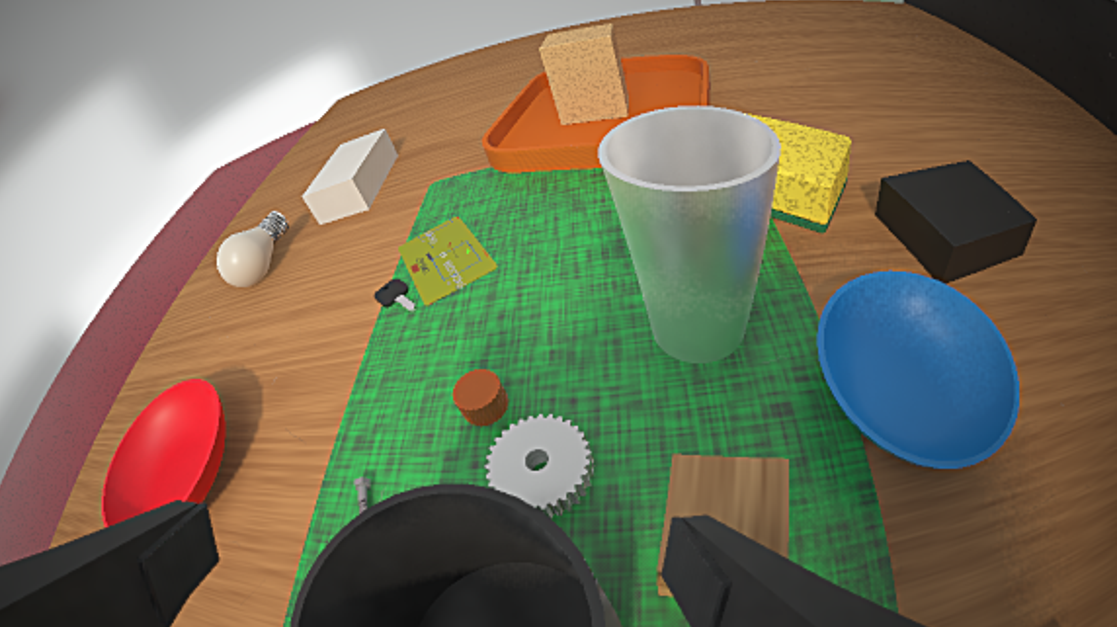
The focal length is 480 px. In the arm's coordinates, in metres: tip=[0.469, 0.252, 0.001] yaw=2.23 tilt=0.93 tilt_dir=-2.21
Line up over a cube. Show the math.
Cube: at (731, 499)
Where the gripper would land if it went straight down: (542, 625)
Error right in the image: about 0.072 m
Error up in the image: about 0.024 m
Image right, in the arm's axes = (cos(yaw), sin(yaw)) = (cos(2.23), sin(2.23)) = (-0.612, 0.790)
Image up, in the arm's axes = (-sin(yaw), cos(yaw)) = (-0.790, -0.612)
Move = error right * image right + error up * image up = 0.072 * (-0.612, 0.790) + 0.024 * (-0.790, -0.612) = (-0.063, 0.042) m
Goal = tip + move = (0.469, 0.252) + (-0.063, 0.042) = (0.406, 0.294) m
Distance to move = sqrt((-0.063)^2 + 0.042^2) = 0.076 m
Lined up before moving (within 0.02 m)? 0.076 >= 0.02, so no
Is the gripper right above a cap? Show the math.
Cap: at (481, 397)
Where the gripper would land if it went straight down: (542, 625)
Error right in the image: about -0.021 m
Error up in the image: about 0.105 m
Image right, in the arm's axes = (cos(yaw), sin(yaw)) = (cos(2.23), sin(2.23)) = (-0.612, 0.790)
Image up, in the arm's axes = (-sin(yaw), cos(yaw)) = (-0.790, -0.612)
Move = error right * image right + error up * image up = -0.021 * (-0.612, 0.790) + 0.105 * (-0.790, -0.612) = (-0.070, -0.081) m
Goal = tip + move = (0.469, 0.252) + (-0.070, -0.081) = (0.399, 0.171) m
Distance to move = sqrt((-0.070)^2 + (-0.081)^2) = 0.107 m
Lined up (within 0.02 m)? 0.107 >= 0.02, so no
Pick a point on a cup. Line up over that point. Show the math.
Cup: at (694, 225)
Where the gripper would land if it went straight down: (542, 625)
Error right in the image: about 0.080 m
Error up in the image: about 0.100 m
Image right, in the arm's axes = (cos(yaw), sin(yaw)) = (cos(2.23), sin(2.23)) = (-0.612, 0.790)
Image up, in the arm's axes = (-sin(yaw), cos(yaw)) = (-0.790, -0.612)
Move = error right * image right + error up * image up = 0.080 * (-0.612, 0.790) + 0.100 * (-0.790, -0.612) = (-0.128, 0.002) m
Goal = tip + move = (0.469, 0.252) + (-0.128, 0.002) = (0.341, 0.254) m
Distance to move = sqrt((-0.128)^2 + 0.002^2) = 0.128 m
Lined up before moving (within 0.02 m)? 0.128 >= 0.02, so no
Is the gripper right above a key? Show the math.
Key: at (395, 293)
Where the gripper would land if it went straight down: (542, 625)
Error right in the image: about -0.089 m
Error up in the image: about 0.215 m
Image right, in the arm's axes = (cos(yaw), sin(yaw)) = (cos(2.23), sin(2.23)) = (-0.612, 0.790)
Image up, in the arm's axes = (-sin(yaw), cos(yaw)) = (-0.790, -0.612)
Move = error right * image right + error up * image up = -0.089 * (-0.612, 0.790) + 0.215 * (-0.790, -0.612) = (-0.115, -0.202) m
Goal = tip + move = (0.469, 0.252) + (-0.115, -0.202) = (0.354, 0.050) m
Distance to move = sqrt((-0.115)^2 + (-0.202)^2) = 0.232 m
Lined up (within 0.02 m)? 0.232 >= 0.02, so no
